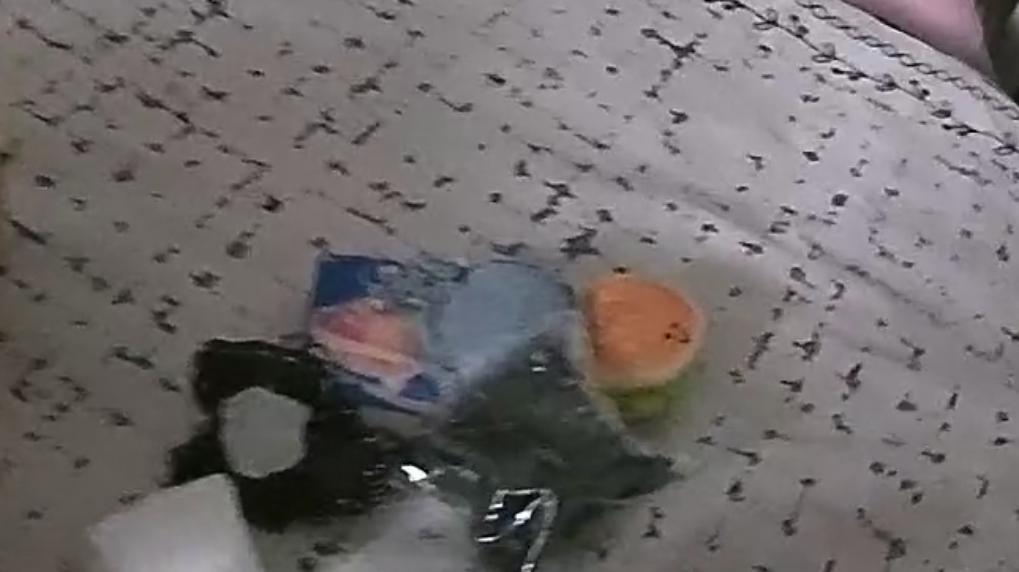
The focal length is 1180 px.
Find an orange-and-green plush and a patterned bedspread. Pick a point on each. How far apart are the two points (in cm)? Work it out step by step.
Orange-and-green plush: at (646, 331), depth ≈ 39.3 cm
Patterned bedspread: at (580, 38), depth ≈ 53.4 cm
Difference in the image plane ≈ 13.8 cm
Depth difference = 53.4 − 39.3 = 14.1 cm
Distance = √(difference in the image plane² + depth difference²) = √(13.8² + 14.1²) = 19.7 cm
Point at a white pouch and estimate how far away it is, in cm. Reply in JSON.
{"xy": [177, 555], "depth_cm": 29.7}
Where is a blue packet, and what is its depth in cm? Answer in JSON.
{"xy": [406, 323], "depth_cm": 38.0}
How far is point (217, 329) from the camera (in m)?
0.388
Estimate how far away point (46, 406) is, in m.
0.350
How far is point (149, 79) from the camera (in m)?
0.457
